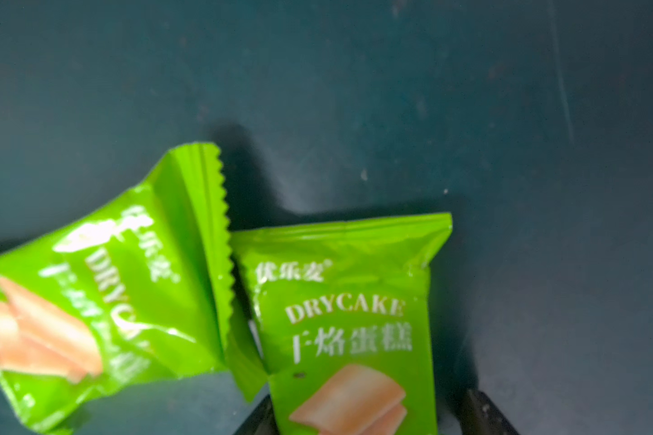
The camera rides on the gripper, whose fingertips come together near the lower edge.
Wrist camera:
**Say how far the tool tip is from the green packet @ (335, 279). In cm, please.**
My estimate: 4.8 centimeters.

